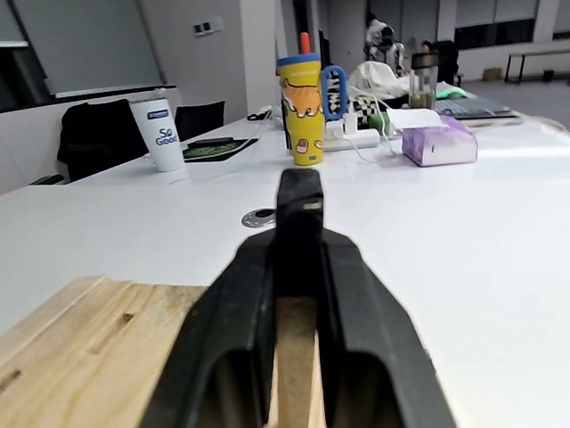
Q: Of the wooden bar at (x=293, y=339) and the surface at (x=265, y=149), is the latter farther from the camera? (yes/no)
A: Yes
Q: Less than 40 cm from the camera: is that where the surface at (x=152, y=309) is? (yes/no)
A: Yes
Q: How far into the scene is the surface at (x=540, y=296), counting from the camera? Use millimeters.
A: 201
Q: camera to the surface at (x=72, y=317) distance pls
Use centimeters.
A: 19.1
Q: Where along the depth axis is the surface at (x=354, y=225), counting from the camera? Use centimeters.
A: 31.9
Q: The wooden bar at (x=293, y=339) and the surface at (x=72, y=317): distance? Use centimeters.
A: 18.9
